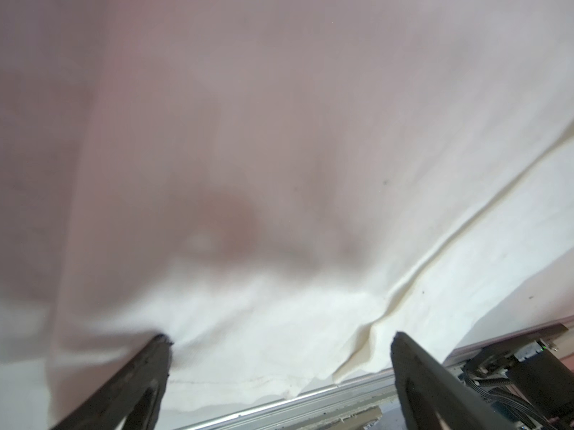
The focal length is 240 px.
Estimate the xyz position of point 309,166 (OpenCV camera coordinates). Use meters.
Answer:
(0.006, -0.013, 0.070)

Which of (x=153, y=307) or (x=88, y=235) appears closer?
(x=88, y=235)

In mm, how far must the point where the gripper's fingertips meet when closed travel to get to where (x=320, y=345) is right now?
59

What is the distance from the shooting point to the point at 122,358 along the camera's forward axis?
9.4 centimetres

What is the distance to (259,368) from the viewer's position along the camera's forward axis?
0.136 m

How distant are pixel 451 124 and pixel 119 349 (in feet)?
0.441

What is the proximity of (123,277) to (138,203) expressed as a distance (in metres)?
0.026

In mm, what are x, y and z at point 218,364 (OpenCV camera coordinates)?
(-34, 69, 119)

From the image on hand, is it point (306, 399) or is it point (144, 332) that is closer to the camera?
point (144, 332)

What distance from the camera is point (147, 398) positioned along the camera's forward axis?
0.081m

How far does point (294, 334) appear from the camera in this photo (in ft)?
0.413

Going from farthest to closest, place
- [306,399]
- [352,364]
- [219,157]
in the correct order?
1. [306,399]
2. [352,364]
3. [219,157]

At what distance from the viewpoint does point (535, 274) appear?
18.2cm

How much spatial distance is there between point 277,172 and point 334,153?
0.68 inches

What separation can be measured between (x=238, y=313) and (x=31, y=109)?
85 mm

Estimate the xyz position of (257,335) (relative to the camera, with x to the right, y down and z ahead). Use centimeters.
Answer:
(-1.4, 5.4, 11.5)

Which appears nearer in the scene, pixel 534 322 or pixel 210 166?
pixel 210 166

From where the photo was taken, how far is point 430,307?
0.512 feet

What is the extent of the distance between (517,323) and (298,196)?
349 millimetres

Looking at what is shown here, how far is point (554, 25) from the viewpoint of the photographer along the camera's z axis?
6.3 centimetres

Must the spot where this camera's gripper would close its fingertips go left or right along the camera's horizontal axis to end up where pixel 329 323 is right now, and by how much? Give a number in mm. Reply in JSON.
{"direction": "right", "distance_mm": 26}

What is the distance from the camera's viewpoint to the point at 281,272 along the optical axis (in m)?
0.094

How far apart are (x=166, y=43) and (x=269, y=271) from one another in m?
0.071

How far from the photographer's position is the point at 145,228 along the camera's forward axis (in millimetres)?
65

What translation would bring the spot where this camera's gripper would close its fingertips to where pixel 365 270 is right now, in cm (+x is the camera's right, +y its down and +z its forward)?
(3.9, -2.6, 1.7)

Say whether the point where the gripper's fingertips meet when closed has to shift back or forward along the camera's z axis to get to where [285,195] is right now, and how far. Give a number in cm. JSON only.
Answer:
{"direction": "back", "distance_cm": 2.2}

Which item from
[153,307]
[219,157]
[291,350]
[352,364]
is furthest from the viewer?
[352,364]
